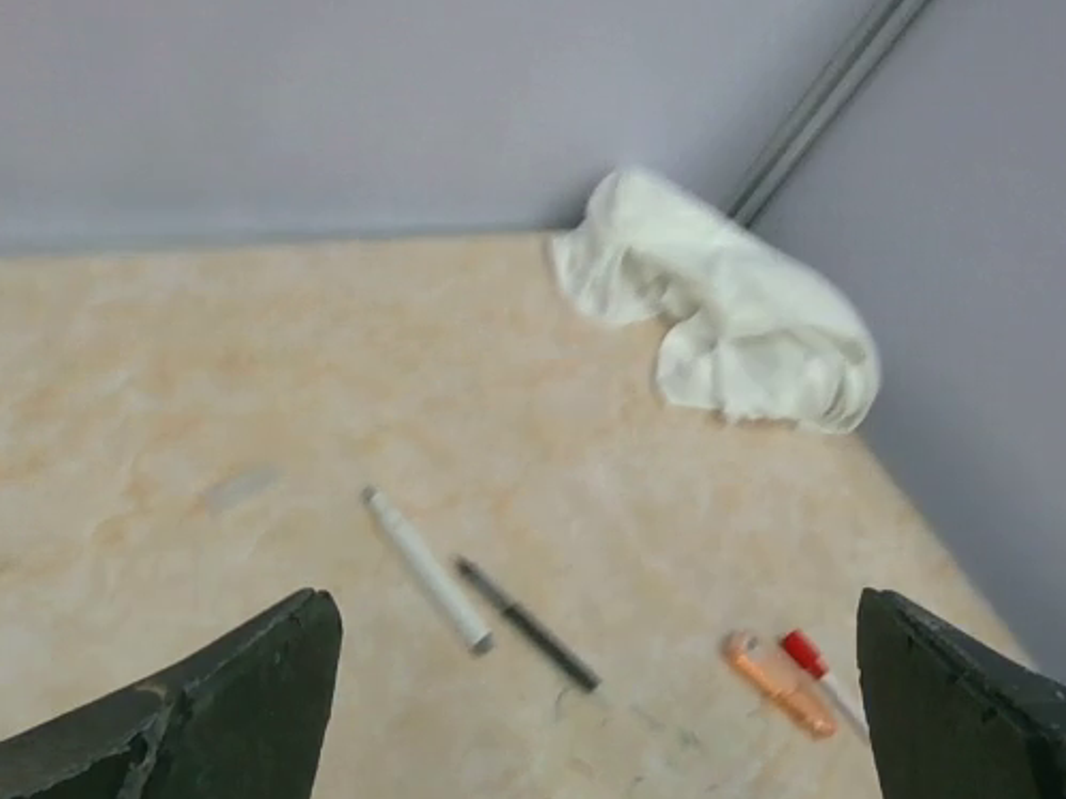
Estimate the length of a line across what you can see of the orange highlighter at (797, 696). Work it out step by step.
Physical size ≈ 9.0 cm
Edges: (730, 634), (835, 732)
Apparent size = √((835 − 730)² + (732 − 634)²) = 144 px
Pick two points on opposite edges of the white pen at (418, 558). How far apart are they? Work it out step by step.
Physical size ≈ 11.3 cm
Edges: (365, 488), (487, 650)
Apparent size = √((487 − 365)² + (650 − 488)²) = 203 px
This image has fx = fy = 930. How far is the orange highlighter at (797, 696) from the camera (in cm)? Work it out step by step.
Distance = focal length × physical size / apparent size = 930 × 9.0 / 144 = 58.1 cm
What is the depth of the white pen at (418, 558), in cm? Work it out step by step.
Distance = focal length × physical size / apparent size = 930 × 11.3 / 203 = 51.8 cm
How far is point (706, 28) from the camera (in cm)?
68.8
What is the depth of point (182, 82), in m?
0.488
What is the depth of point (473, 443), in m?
0.577
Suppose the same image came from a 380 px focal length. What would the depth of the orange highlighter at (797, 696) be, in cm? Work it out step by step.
Distance = focal length × physical size / apparent size = 380 × 9.0 / 144 = 23.8 cm
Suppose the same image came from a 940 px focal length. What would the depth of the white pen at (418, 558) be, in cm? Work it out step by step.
Distance = focal length × physical size / apparent size = 940 × 11.3 / 203 = 52.3 cm
